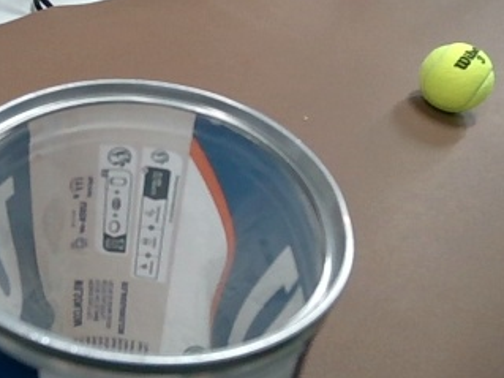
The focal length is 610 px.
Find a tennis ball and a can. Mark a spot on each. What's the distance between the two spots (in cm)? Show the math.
Tennis ball: at (455, 71), depth ≈ 58.8 cm
Can: at (136, 244), depth ≈ 16.8 cm
Gap in the image plane ≈ 30.5 cm
Depth gap = 58.8 - 16.8 = 42.0 cm
Straight-line distance = sqrt(gap in the image plane^2 + depth gap^2) = sqrt(30.5^2 + 42.0^2) = 51.9 cm
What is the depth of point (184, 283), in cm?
16.9
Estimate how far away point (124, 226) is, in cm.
16.5
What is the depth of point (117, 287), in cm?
17.2
